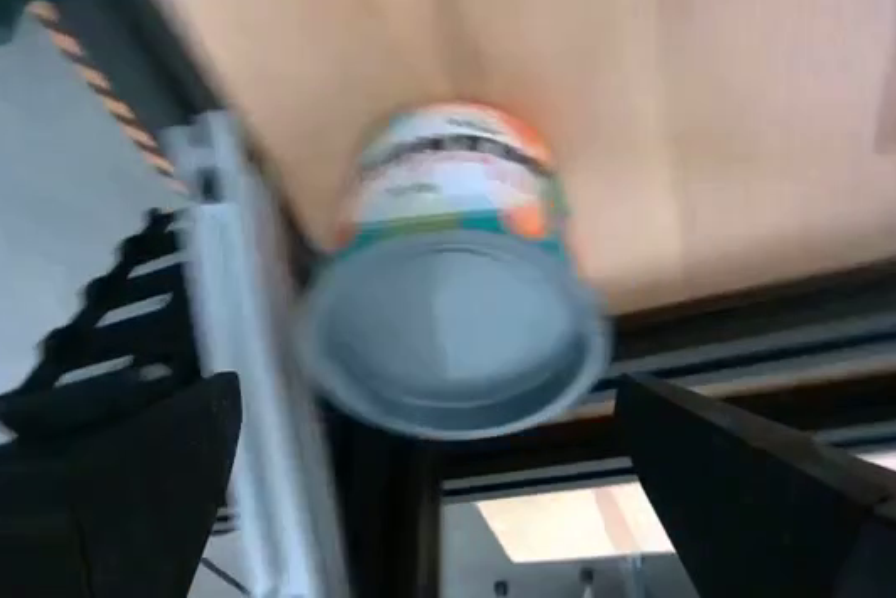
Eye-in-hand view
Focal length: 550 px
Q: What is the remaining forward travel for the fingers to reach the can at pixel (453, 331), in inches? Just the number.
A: 0.7
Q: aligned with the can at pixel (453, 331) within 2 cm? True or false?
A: True
